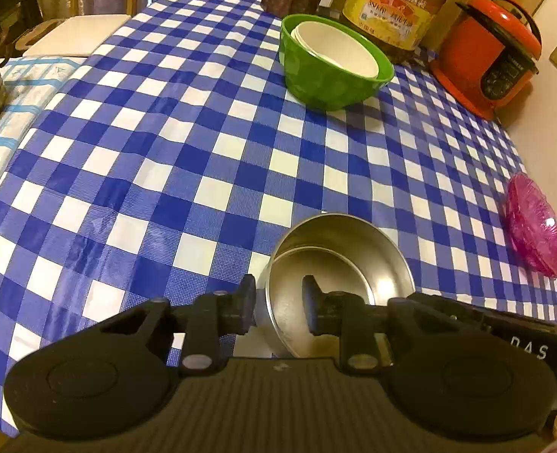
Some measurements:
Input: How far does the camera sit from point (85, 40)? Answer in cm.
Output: 73.6 cm
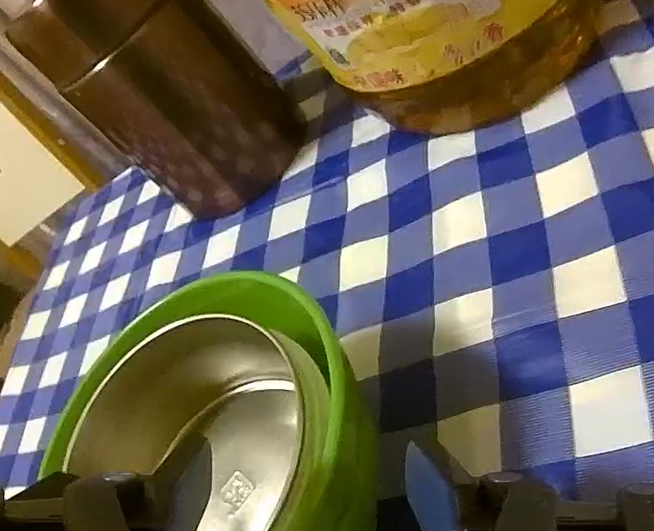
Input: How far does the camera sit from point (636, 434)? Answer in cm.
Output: 19.0 cm
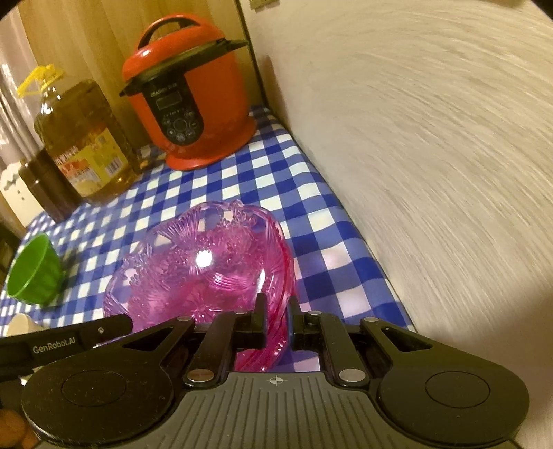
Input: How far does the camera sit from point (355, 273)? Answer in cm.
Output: 25.4 cm
